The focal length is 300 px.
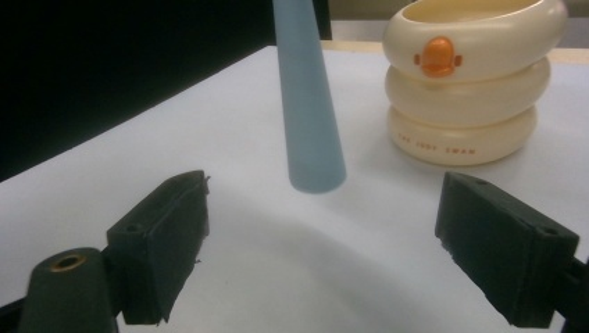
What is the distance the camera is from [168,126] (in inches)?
14.88

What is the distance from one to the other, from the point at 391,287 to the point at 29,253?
28.2 cm

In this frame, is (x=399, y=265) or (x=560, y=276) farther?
(x=399, y=265)

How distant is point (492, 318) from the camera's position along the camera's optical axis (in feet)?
0.461

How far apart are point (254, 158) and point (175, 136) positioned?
0.127 meters

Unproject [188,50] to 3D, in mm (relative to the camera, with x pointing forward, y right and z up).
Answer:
(573, -201, 221)

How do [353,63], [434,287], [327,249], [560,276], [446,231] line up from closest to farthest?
[560,276]
[446,231]
[434,287]
[327,249]
[353,63]

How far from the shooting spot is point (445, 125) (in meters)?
0.201

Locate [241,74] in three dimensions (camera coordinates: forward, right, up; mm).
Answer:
(477, -84, 146)

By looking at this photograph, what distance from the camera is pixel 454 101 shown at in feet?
0.619

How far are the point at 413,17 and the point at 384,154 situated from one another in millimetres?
106

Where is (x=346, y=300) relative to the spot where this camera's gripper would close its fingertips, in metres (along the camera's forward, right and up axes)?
(0.050, 0.020, -0.066)

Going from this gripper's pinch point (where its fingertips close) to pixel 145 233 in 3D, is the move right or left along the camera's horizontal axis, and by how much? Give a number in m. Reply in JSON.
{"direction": "left", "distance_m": 0.040}

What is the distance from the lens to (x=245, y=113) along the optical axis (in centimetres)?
36.5

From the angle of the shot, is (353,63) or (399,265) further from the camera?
(353,63)

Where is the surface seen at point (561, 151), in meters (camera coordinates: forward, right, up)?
(0.210, 0.188, 0.010)

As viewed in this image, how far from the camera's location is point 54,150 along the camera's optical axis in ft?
1.503

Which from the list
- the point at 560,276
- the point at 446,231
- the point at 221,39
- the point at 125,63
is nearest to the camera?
the point at 560,276

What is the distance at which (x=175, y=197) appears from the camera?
0.255 feet

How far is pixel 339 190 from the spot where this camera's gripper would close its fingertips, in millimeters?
119

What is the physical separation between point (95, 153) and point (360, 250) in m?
0.339

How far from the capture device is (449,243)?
0.301 ft

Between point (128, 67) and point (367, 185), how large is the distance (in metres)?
0.467

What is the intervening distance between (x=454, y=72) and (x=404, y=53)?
0.032 m

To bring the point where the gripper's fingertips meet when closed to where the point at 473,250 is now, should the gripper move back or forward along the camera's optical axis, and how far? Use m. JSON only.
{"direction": "back", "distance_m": 0.031}

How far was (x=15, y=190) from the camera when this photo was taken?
331mm

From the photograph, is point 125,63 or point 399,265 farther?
point 125,63
